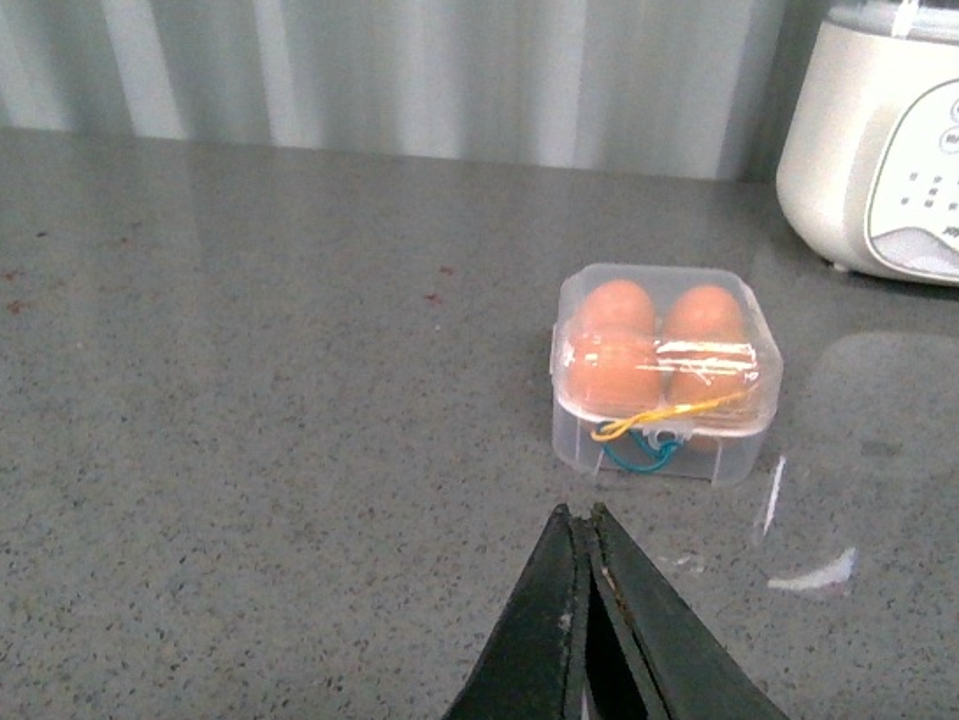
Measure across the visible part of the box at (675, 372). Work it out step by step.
Physical size ≈ 10.0 cm
Endpoints: (550, 361), (779, 382)
Size in pixels = √((779 − 550)² + (382 − 361)²) = 230 px
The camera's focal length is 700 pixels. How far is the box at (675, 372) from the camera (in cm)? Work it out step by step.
Distance = focal length × physical size ÷ size in pixels = 700 × 10.0 ÷ 230 = 30.4 cm
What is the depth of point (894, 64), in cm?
45.0
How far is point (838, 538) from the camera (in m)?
0.30
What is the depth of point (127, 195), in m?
0.62
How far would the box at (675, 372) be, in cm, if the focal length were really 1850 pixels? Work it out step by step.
Distance = focal length × physical size ÷ size in pixels = 1850 × 10.0 ÷ 230 = 80.4 cm
